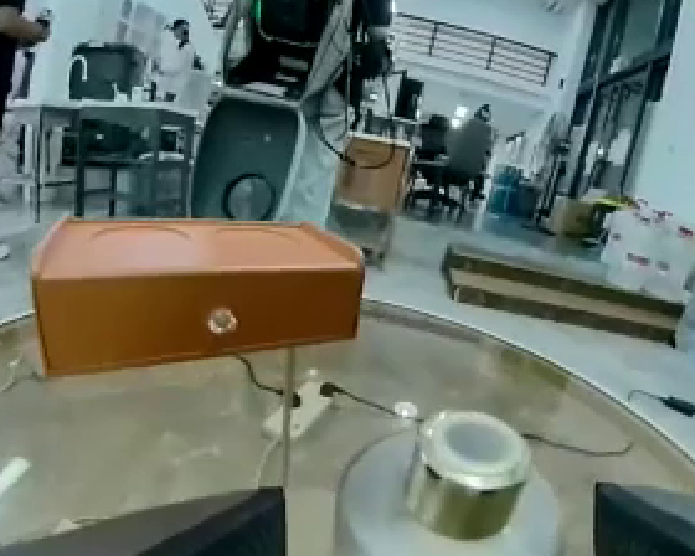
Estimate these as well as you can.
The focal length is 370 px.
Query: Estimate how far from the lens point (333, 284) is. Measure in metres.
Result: 0.30 m
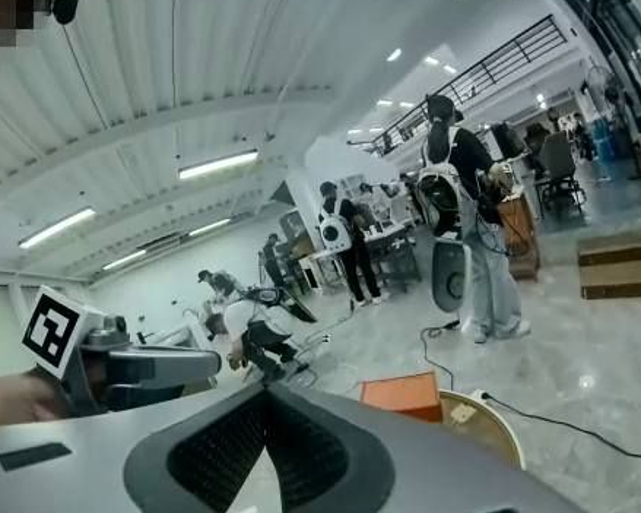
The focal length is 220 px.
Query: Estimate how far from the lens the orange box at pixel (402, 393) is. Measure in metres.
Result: 0.62 m
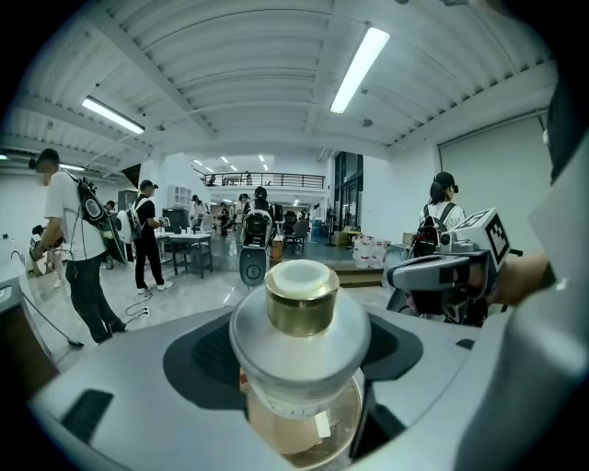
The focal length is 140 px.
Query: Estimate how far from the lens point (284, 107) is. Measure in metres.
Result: 1.74 m
